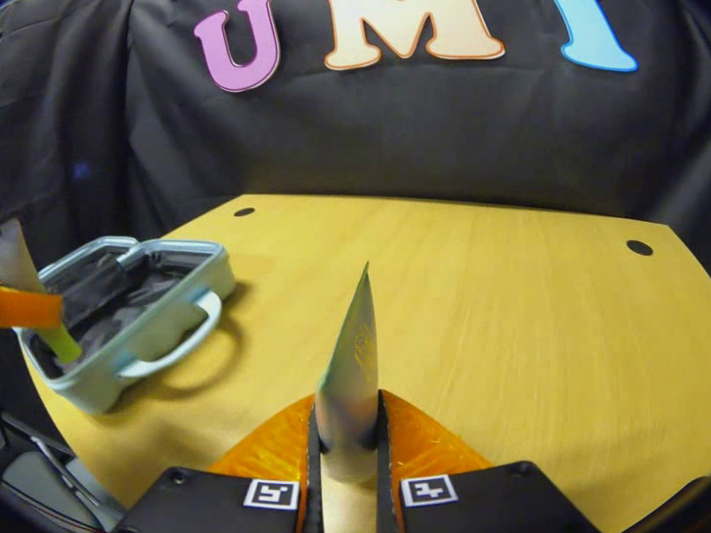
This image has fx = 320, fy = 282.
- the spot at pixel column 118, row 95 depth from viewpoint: 682 millimeters.
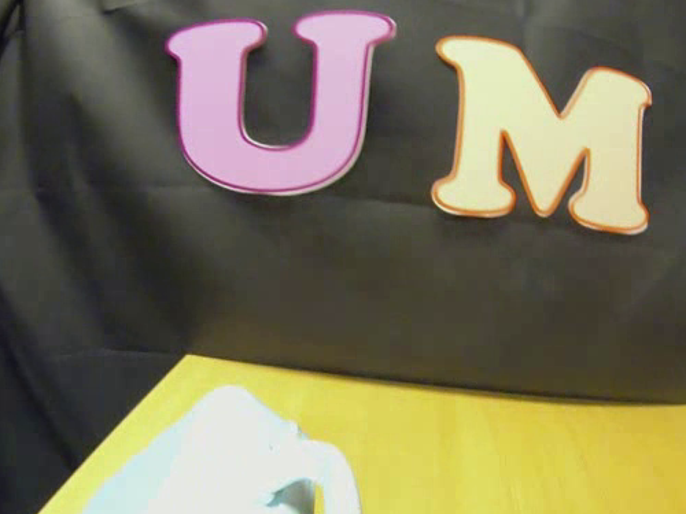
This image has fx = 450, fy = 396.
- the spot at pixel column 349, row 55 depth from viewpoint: 532 millimeters.
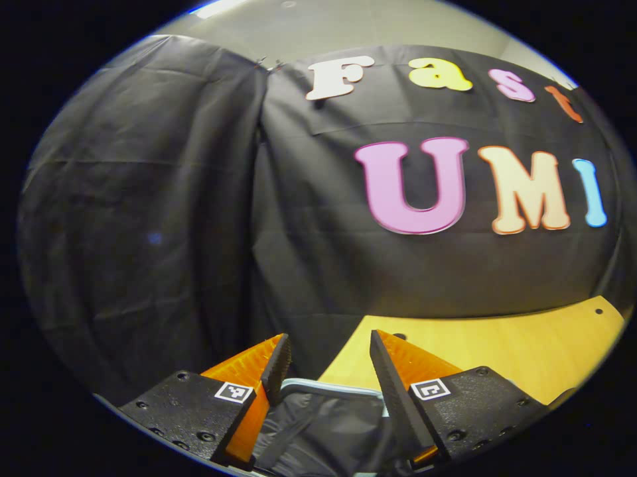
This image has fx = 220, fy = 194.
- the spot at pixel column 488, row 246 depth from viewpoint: 466 millimeters.
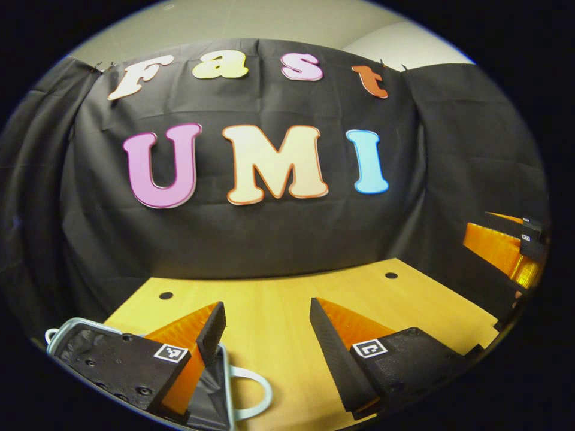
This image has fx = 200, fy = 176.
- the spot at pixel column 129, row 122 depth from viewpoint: 444 millimeters.
